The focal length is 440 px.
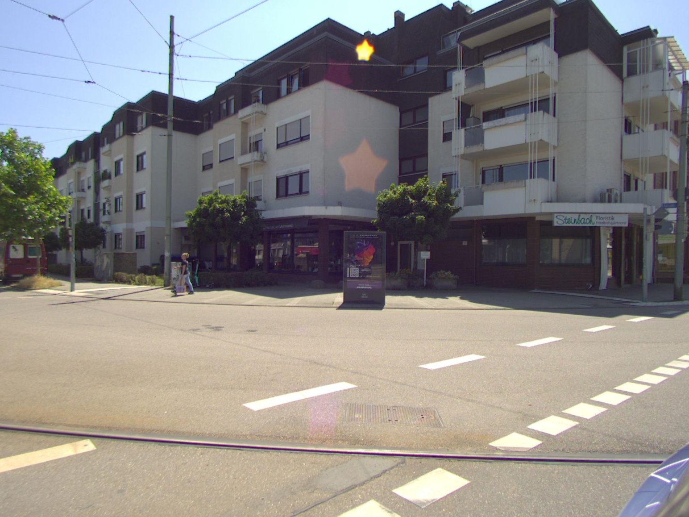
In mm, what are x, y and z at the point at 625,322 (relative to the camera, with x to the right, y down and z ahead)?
(6939, 1516, 11609)

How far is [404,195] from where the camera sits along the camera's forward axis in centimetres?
1965

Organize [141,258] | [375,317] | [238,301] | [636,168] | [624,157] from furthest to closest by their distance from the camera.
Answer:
[141,258] > [636,168] > [624,157] > [238,301] > [375,317]

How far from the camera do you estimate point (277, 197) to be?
995 inches

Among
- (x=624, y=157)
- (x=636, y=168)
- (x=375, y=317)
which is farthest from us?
(x=636, y=168)

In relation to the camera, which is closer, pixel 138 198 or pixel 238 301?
pixel 238 301

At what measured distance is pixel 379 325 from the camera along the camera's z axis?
10.3 meters

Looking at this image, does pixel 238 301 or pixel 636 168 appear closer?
pixel 238 301

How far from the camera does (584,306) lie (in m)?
15.4

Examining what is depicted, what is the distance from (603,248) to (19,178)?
27.0m

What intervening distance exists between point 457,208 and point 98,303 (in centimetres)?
1446

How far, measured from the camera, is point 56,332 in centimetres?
832

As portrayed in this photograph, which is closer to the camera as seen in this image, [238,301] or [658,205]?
[238,301]

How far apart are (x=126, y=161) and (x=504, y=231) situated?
2638cm

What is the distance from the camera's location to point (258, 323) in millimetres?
10077

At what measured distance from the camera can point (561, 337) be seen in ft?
30.0

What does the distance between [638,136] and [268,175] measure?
62.4ft

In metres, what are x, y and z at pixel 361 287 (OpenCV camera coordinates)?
(0.54, 0.93, 14.85)

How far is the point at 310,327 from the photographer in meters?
9.60

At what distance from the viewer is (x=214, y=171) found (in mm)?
29177

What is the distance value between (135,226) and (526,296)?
26517 millimetres

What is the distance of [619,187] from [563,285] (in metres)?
5.92

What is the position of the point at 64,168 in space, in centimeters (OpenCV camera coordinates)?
(-2934, -907, 4426)
